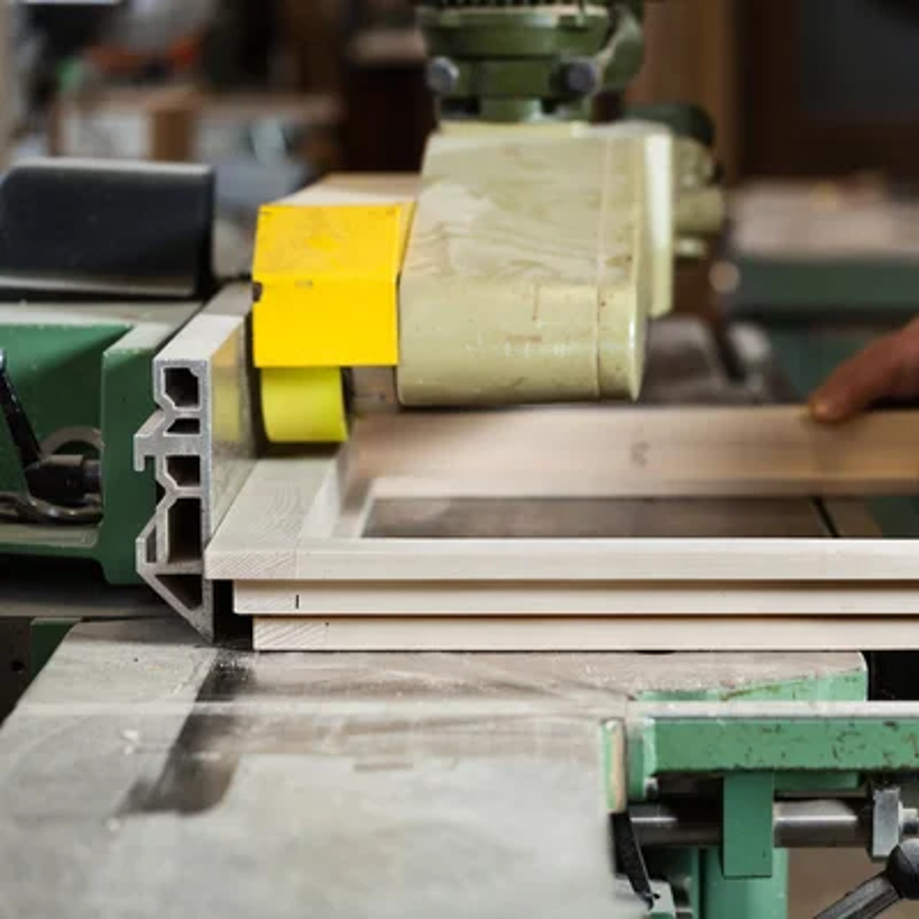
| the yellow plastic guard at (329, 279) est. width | 0.09 m |
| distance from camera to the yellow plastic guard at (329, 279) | 1.56 m |
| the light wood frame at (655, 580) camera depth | 1.48 m |
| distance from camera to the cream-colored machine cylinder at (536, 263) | 1.57 m |
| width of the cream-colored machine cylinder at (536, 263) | 0.14 m |
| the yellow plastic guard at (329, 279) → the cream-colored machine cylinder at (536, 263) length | 0.11 m |
